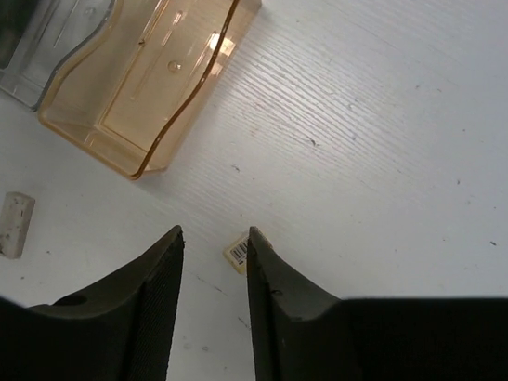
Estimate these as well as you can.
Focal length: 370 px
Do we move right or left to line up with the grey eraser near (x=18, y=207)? left
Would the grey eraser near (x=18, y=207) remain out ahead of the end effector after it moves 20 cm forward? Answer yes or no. no
